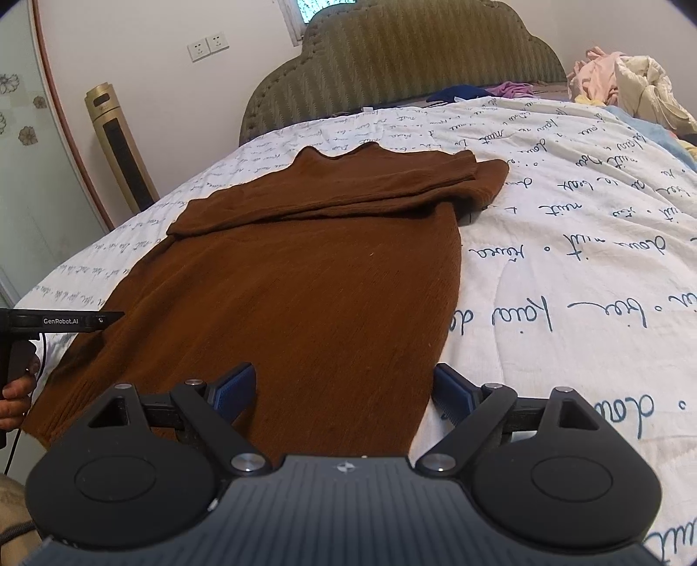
what depth is the surface at [191, 157] at
I need it in inches. Round it. Just the number.
Answer:
50
what depth is the surface at [89, 151] at
I need it in inches. Round it. Just the number.
Answer:
42
what depth is the surface at [180, 97] at
I need it in inches. Round it. Just the number.
Answer:
44
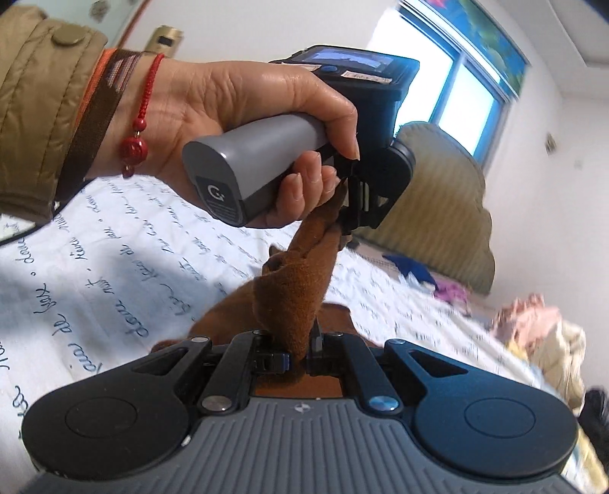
what depth is the surface at [230, 87] at
I need it in inches. Round it. Just the number.
Answer:
5
what depth is the surface at [185, 91] at
I need it in inches. Round it. Just the number.
Answer:
4
what depth is the surface at [414, 106] at
I need it in inches. Round it. Just the number.
Answer:
56
